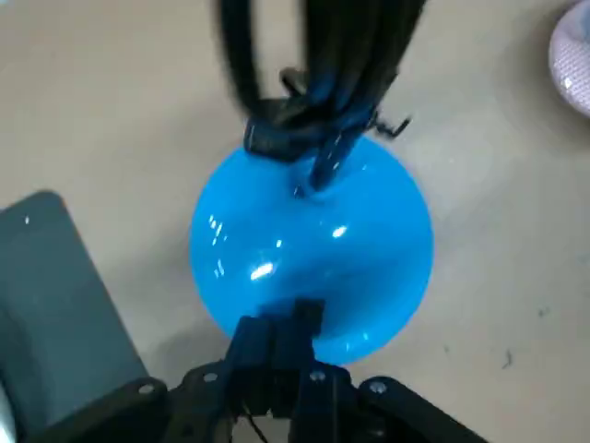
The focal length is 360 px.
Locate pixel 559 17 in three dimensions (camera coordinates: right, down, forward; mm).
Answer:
(165, -131, 224)

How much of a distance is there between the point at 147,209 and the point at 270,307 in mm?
95

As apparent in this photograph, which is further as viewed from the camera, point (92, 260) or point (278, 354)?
point (92, 260)

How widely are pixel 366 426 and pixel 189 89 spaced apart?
0.206 meters

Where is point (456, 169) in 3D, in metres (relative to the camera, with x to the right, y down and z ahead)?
(0.097, -0.034, 0.216)

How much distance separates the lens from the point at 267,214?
0.202 meters

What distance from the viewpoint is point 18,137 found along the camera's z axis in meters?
0.218

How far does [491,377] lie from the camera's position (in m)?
0.207

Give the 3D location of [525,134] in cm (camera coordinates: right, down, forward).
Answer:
(14.1, -5.6, 21.8)

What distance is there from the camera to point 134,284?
0.691 feet

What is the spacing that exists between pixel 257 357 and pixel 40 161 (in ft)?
0.645

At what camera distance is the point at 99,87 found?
22.0 cm

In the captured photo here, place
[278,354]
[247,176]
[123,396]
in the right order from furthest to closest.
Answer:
[247,176], [278,354], [123,396]

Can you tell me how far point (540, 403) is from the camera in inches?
8.11

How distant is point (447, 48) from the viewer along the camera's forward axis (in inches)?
8.75

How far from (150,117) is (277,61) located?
0.086 m

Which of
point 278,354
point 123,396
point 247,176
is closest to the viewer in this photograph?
point 123,396

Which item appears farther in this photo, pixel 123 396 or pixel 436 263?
pixel 436 263

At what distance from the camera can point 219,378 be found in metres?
0.098

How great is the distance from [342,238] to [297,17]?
5.60 inches

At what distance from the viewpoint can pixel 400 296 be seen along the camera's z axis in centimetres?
20.0

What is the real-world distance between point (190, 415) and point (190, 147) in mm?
169
